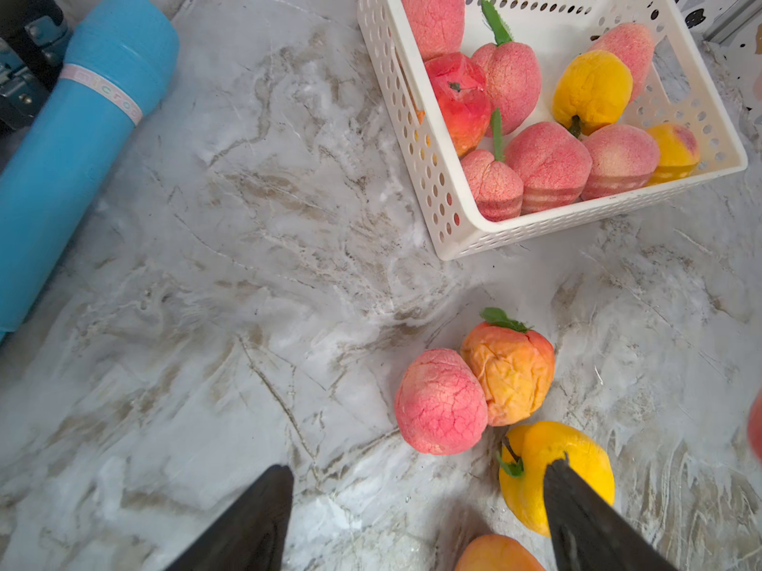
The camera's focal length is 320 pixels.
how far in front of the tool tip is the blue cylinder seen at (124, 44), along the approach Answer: about 17 cm
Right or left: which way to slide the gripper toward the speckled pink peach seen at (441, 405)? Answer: right
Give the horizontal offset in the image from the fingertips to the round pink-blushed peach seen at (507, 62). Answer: right: 7 cm
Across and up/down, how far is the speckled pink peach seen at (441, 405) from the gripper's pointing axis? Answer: right: 1 cm, then down: 5 cm
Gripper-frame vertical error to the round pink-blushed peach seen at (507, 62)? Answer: up: 13 cm
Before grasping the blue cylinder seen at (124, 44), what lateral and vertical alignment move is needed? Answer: left: 17 cm, then up: 13 cm
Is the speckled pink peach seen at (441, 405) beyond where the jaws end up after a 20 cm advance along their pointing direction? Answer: nope
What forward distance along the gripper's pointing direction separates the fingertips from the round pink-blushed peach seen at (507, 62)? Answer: about 25 cm
